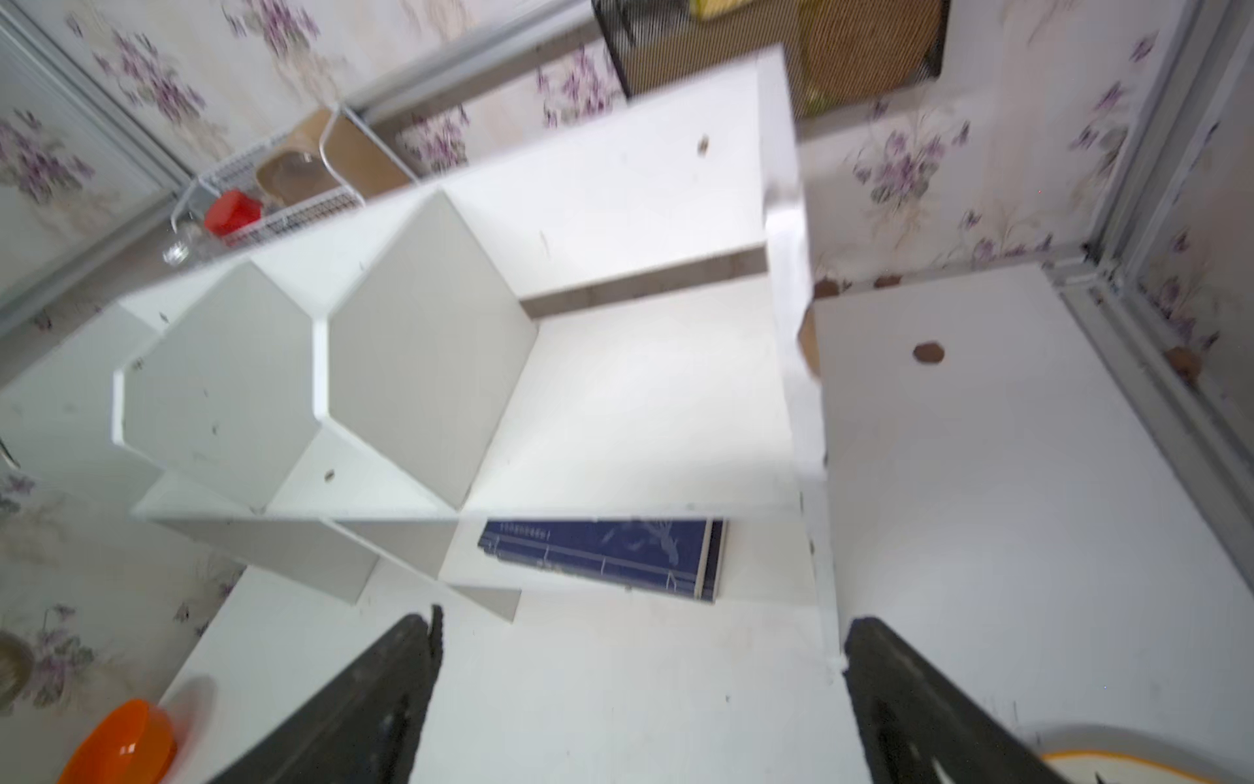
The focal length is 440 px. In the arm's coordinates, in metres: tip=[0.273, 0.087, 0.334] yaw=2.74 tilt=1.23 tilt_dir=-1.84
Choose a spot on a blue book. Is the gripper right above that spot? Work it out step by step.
Blue book: at (663, 556)
Going straight down, the gripper lands at: (790, 773)
Error right in the image ≈ -0.046 m
Error up in the image ≈ 0.097 m
Image right, in the arm's axes = (cos(yaw), sin(yaw)) = (cos(2.74), sin(2.74)) = (-0.920, 0.391)
Image up, in the arm's axes = (-sin(yaw), cos(yaw)) = (-0.391, -0.920)
Move = error right × image right + error up × image up = -0.046 × (-0.920, 0.391) + 0.097 × (-0.391, -0.920) = (0.004, -0.107) m
Target = tip + move = (0.273, 0.087) + (0.004, -0.107) = (0.277, -0.020) m
Distance to move = √(0.004² + (-0.107)²) = 0.107 m
Lined up (within 0.02 m)? 0.107 ≥ 0.02, so no
